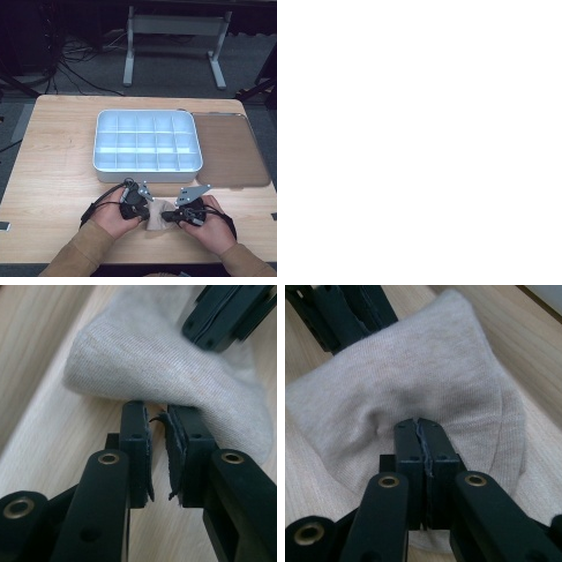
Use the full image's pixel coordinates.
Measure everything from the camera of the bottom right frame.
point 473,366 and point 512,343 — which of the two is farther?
point 512,343

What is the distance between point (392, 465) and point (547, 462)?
0.08 m

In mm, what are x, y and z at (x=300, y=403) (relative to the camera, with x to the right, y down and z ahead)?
(-45, -7, 88)

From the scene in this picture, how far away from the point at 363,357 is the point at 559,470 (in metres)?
0.10

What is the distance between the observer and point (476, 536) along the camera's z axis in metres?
0.05

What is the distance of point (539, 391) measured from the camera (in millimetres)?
133

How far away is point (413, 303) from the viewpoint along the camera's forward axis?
0.529 feet

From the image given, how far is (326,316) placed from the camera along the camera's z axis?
0.296ft

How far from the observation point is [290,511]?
108 mm

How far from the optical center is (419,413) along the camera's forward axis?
0.292ft

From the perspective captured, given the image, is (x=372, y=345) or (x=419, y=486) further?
(x=372, y=345)

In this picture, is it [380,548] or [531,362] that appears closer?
[380,548]

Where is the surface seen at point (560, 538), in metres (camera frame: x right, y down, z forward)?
(0.028, 0.023, 0.055)

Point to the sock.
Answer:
[410,376]

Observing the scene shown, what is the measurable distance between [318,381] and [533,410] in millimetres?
101

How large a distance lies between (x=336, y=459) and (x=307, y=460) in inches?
1.52

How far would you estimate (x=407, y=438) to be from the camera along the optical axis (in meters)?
0.08

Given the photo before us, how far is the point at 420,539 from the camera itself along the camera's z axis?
92mm
